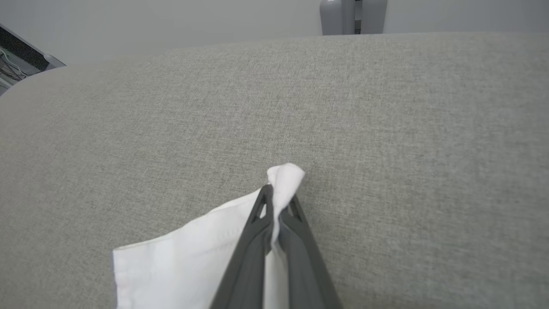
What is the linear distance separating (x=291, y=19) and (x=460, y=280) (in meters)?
0.45

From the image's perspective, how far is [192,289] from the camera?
11.0 cm

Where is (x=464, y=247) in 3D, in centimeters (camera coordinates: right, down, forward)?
(9.7, 4.8, 10.2)

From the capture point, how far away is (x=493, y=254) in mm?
97

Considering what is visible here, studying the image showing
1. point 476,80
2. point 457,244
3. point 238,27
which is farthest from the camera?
point 238,27

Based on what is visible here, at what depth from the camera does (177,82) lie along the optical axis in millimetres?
222

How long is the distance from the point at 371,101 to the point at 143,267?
0.19m

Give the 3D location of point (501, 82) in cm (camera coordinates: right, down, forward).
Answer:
(15.6, -4.8, 13.4)

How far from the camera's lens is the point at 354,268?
0.355 feet

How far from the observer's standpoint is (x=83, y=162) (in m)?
0.20

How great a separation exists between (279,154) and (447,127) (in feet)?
0.37

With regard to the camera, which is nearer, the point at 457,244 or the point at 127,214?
the point at 457,244

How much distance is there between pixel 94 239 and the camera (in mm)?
153

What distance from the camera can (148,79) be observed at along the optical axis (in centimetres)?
24.4

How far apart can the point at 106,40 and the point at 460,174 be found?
828 millimetres

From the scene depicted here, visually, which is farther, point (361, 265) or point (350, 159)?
point (350, 159)

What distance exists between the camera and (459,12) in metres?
0.32

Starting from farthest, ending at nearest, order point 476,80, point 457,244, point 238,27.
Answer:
point 238,27 > point 476,80 > point 457,244

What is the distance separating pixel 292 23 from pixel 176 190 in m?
0.40

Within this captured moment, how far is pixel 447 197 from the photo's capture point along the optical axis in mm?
114

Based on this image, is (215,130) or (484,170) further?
(215,130)

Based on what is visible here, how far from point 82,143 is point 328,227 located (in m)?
0.25

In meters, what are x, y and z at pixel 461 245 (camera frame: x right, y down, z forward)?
(0.096, 0.047, 0.102)
